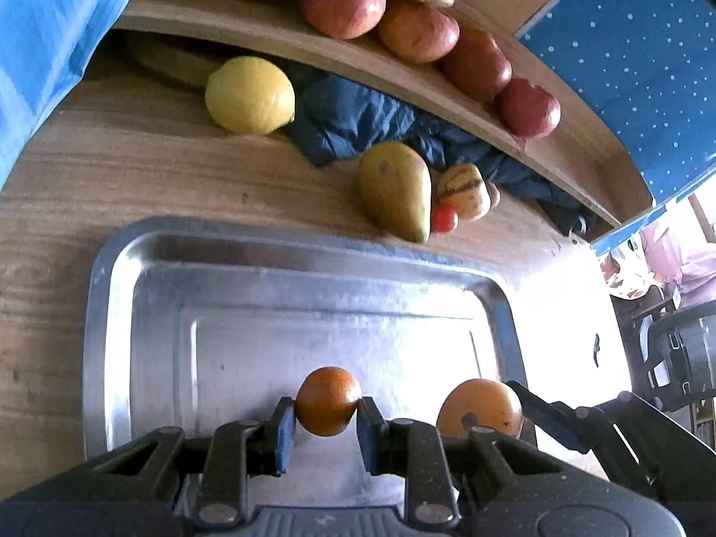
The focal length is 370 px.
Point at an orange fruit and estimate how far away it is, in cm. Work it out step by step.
Location: (326, 400)
Edges: (311, 432), (342, 369)
Span in the image = sqrt((342 - 311)^2 + (432 - 369)^2) = 70 px
Physical span ≈ 2.9 cm
Distance from the camera = focal length * physical span / span in the image = 370 * 2.9 / 70 = 15.3 cm
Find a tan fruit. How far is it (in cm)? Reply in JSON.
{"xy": [392, 181], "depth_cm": 22.9}
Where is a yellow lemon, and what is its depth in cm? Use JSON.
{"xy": [249, 96], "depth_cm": 19.9}
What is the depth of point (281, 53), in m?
0.203
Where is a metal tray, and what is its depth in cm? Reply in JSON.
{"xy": [208, 321], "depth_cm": 18.2}
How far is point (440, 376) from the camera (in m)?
0.239
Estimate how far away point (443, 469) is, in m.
0.073
